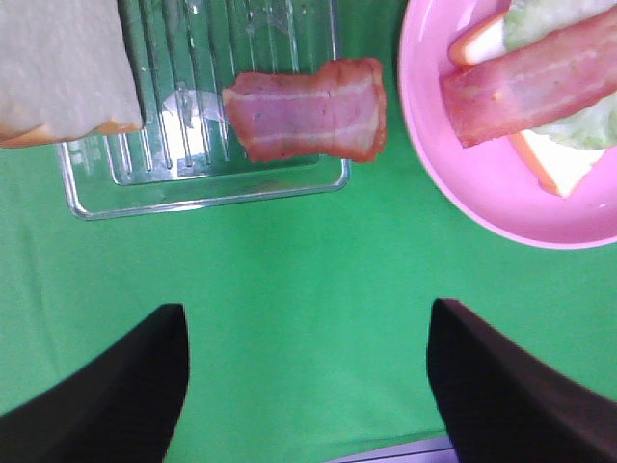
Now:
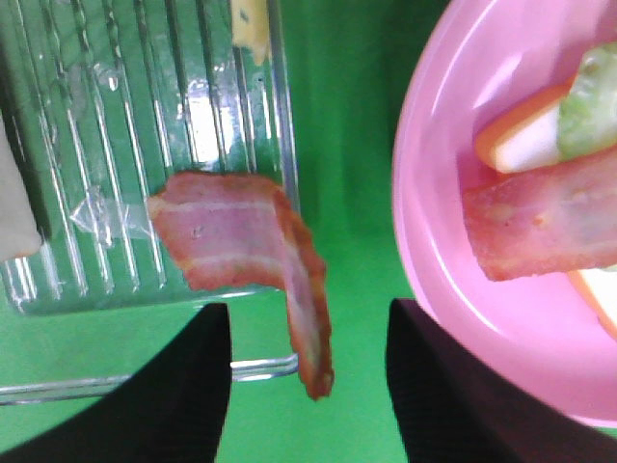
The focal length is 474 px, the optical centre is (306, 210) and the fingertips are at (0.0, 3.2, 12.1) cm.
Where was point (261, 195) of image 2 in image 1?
[303, 88]
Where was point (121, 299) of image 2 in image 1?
[198, 171]
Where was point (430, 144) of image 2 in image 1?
[420, 51]
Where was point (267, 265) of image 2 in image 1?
[309, 139]
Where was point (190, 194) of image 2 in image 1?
[252, 87]
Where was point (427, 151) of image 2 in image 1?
[418, 56]
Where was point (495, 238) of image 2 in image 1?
[466, 113]
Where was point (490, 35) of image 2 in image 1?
out of view
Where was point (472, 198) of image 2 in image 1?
[451, 83]
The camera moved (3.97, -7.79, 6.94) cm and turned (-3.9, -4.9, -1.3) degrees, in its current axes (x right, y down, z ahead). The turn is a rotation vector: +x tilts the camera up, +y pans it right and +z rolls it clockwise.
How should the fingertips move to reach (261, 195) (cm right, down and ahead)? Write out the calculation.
Same point in image 1: (303, 88)
Lens distortion: small
With the camera's turn undone = (303, 88) rotated by (3.9, 4.9, 1.3) degrees = (347, 53)
Shift in y = 53 − 195 = -142 px
Pixels from centre = 53 − 210 = -157 px
Depth = (focal length × move down − pixels from centre × move ahead) ÷ shift = (474 × (-7.79) − (-157) × 6.94) ÷ (-142) = (-3692.46 − (-1089.58)) ÷ (-142) = -2602.88 ÷ (-142) = 18.3 cm
Right of the camera = (x − centre x) × depth ÷ focal length = (261 − 306) × 18.3 ÷ 474 = -1.7 cm
Down from the camera = (y − centre y) × depth ÷ focal length = (195 − 210) × 18.3 ÷ 474 = -0.6 cm
Offset = (right, down, depth) − fingertips = (-1.7, -0.6, 18.3) − (0.0, 3.2, 12.1) = (-1.7, -3.8, 6.2) cm
Between the fingers? no
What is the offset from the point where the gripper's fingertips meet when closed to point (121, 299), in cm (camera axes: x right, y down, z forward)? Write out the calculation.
Same point in image 1: (198, 171)
Lens distortion: small
With the camera's turn undone = (198, 171) rotated by (3.9, 4.9, 1.3) degrees = (241, 137)
Shift in y = 137 − 299 = -162 px
Pixels from centre = 137 − 210 = -73 px
Depth = (focal length × move down − pixels from centre × move ahead) ÷ shift = (474 × (-7.79) − (-73) × 6.94) ÷ (-162) = (-3692.46 − (-506.62)) ÷ (-162) = -3185.84 ÷ (-162) = 19.7 cm
Right of the camera = (x − centre x) × depth ÷ focal length = (121 − 306) × 19.7 ÷ 474 = -7.7 cm
Down from the camera = (y − centre y) × depth ÷ focal length = (299 − 210) × 19.7 ÷ 474 = 3.7 cm
Offset = (right, down, depth) − fingertips = (-7.7, 3.7, 19.7) − (0.0, 3.2, 12.1) = (-7.7, 0.5, 7.6) cm
Between the fingers? no
